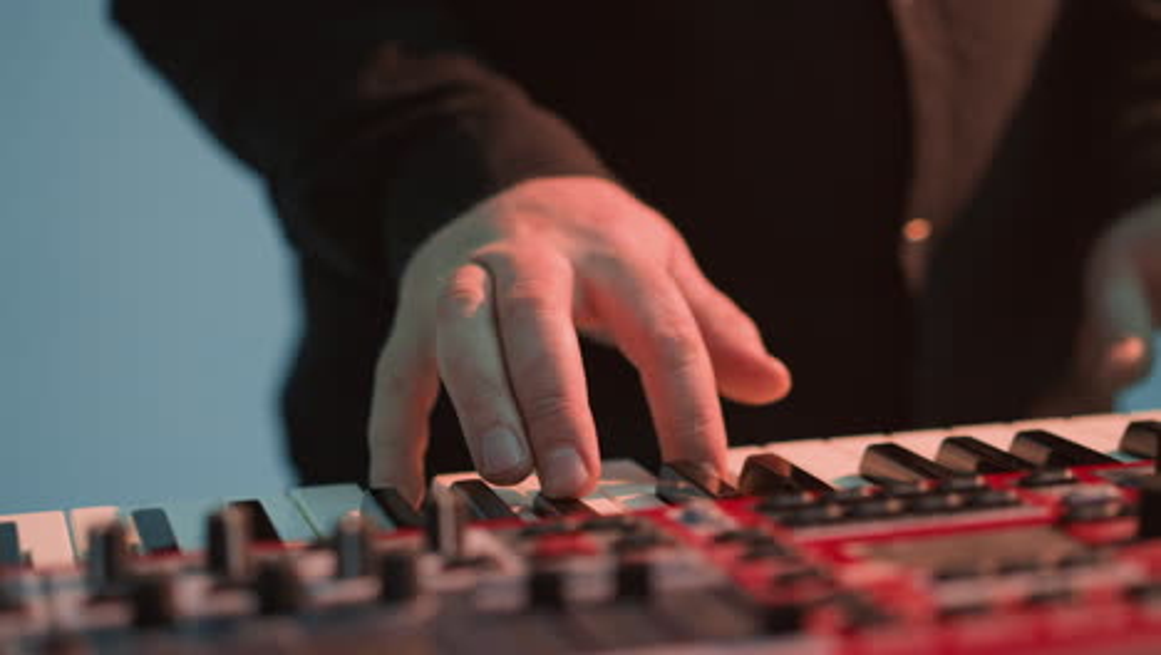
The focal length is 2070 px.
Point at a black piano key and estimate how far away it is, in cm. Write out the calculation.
Location: (1055, 450)
Opposite edges: (1013, 442), (1117, 462)
Size in pixels = sqrt((1117 - 1013)^2 + (462 - 442)^2) = 106 px
Physical size: about 3.2 cm
Distance = focal length * physical size / size in pixels = 2070 * 3.2 / 106 = 62.5 cm
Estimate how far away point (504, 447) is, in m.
0.605
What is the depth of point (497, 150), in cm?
78.1
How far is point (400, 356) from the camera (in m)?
0.674
